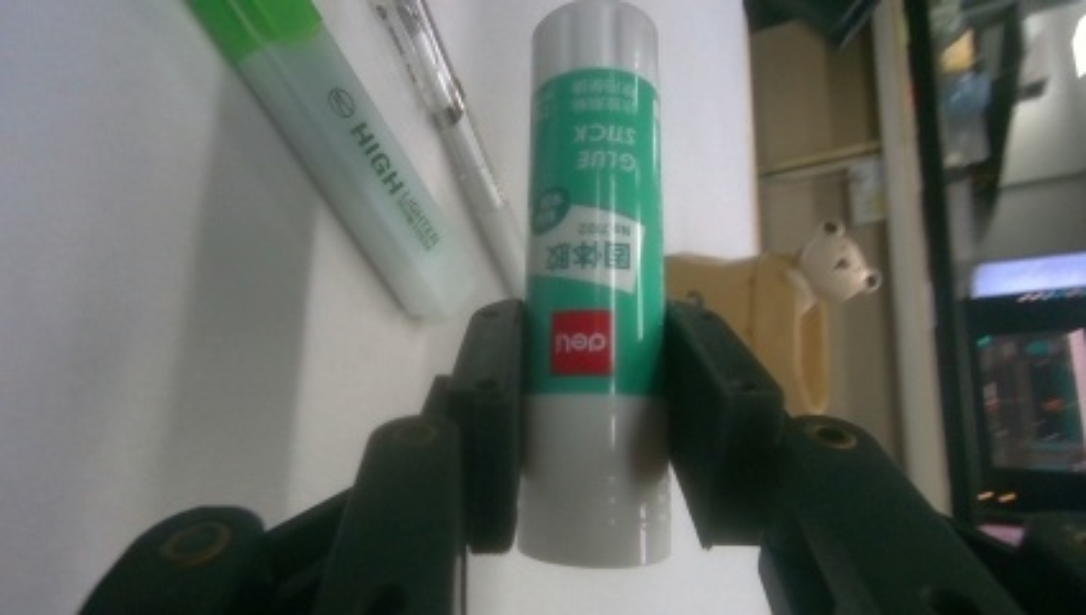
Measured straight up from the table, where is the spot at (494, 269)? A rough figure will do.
0 inches
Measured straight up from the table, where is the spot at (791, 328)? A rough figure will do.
3 inches
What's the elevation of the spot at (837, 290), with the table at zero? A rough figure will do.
4 inches
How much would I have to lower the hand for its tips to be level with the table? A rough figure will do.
3 inches
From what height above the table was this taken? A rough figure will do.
5 inches
